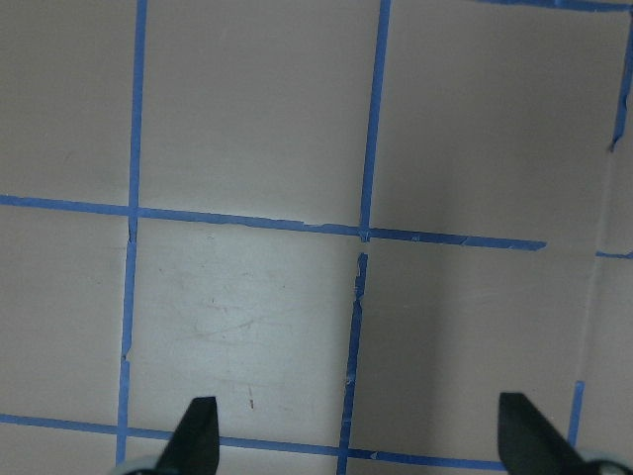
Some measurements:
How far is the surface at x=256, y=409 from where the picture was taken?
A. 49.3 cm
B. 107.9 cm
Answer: A
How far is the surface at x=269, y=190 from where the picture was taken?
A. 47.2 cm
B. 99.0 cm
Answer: A
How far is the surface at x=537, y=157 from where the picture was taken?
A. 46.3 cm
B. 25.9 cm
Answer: A
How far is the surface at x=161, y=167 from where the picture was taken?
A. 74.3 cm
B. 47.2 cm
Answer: B
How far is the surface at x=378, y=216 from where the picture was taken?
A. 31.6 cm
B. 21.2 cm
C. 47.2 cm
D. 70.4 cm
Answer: C
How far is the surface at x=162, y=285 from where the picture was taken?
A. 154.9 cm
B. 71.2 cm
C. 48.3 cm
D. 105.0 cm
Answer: C
